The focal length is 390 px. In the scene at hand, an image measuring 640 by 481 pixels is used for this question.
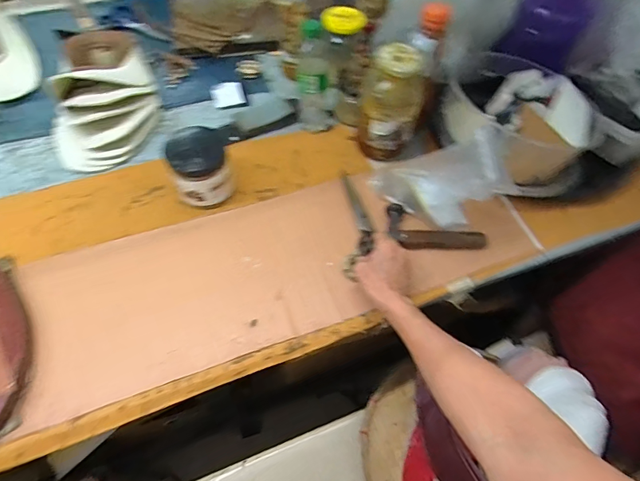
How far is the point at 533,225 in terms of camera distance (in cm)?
103.4

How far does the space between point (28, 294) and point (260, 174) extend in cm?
37.0

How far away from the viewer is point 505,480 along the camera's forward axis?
0.895 feet

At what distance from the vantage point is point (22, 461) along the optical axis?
44.6 cm

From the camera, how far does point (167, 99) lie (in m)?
0.762

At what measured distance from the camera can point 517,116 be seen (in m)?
0.603

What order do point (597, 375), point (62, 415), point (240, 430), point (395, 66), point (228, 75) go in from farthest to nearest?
point (240, 430), point (228, 75), point (597, 375), point (395, 66), point (62, 415)

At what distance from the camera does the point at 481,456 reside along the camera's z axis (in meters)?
0.304

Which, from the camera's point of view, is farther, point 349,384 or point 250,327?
point 349,384

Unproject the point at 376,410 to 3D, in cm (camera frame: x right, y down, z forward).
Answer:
(9.8, 29.6, 67.2)

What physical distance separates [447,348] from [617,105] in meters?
0.583

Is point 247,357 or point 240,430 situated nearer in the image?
point 247,357

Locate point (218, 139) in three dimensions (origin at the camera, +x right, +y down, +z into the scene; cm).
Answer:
(-15.0, -14.8, 57.0)

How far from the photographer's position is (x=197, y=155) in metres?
0.557

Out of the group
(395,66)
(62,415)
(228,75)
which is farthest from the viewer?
(228,75)

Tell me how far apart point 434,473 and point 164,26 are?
1.038 meters

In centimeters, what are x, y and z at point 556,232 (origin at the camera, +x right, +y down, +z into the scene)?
(60.7, -2.1, 99.1)

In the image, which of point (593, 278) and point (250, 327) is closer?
point (250, 327)

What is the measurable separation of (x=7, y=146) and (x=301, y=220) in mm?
560

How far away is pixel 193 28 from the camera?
80.6 centimetres

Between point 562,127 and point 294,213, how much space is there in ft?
1.472

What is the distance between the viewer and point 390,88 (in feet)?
1.873

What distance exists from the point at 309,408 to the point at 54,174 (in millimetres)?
893
